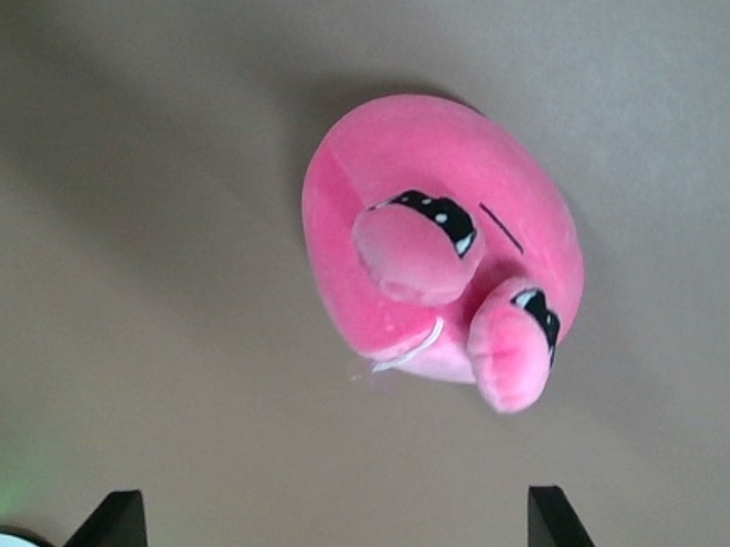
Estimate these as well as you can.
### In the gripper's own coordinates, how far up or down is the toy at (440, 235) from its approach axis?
58 mm up

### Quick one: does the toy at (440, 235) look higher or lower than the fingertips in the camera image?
Higher

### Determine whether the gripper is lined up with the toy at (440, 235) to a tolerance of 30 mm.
No

